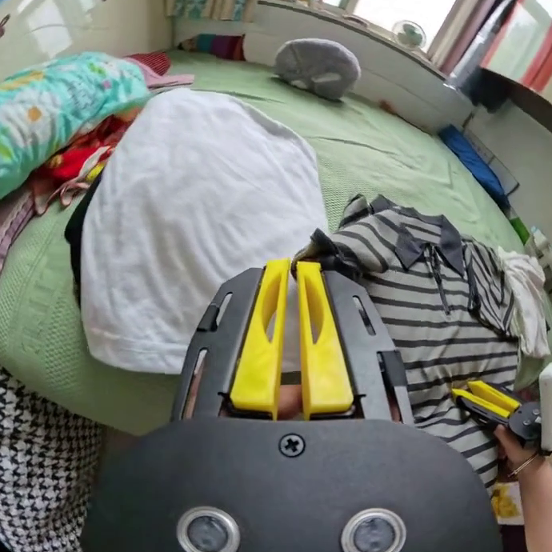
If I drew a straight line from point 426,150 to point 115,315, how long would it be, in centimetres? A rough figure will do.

151 centimetres.

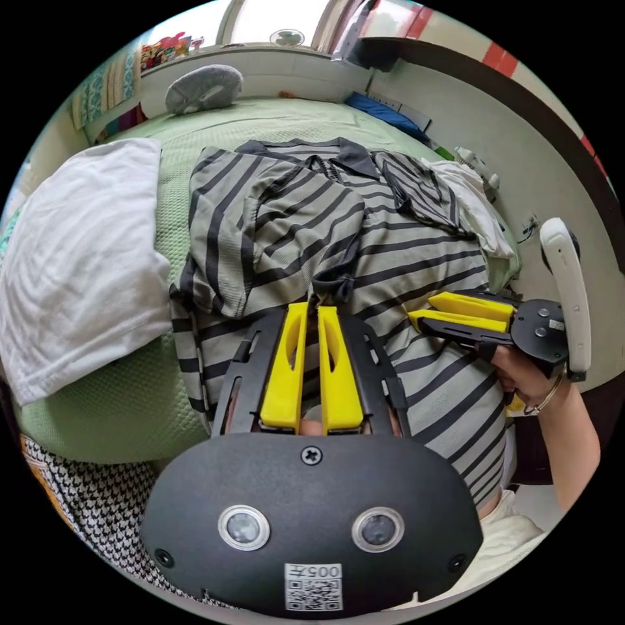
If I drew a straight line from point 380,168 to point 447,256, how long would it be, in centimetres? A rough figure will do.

25 centimetres.

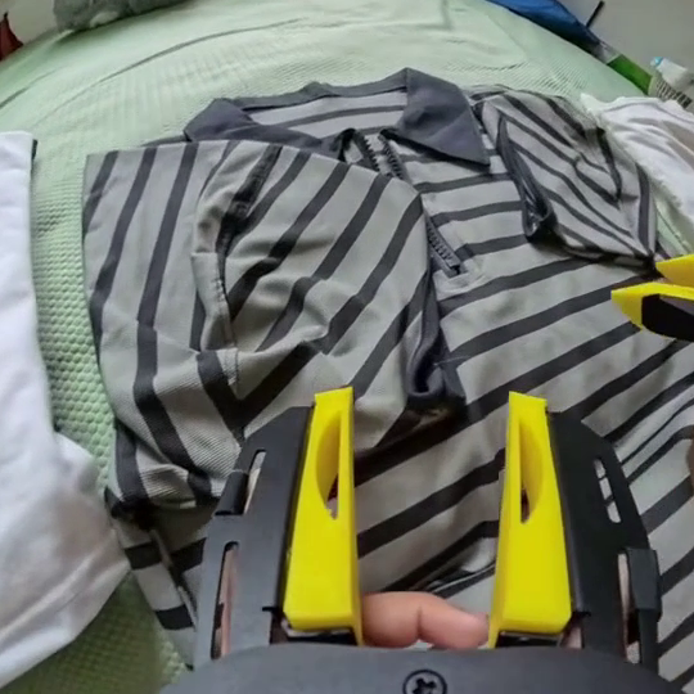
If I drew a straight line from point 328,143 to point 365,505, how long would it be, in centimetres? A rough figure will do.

32 centimetres.

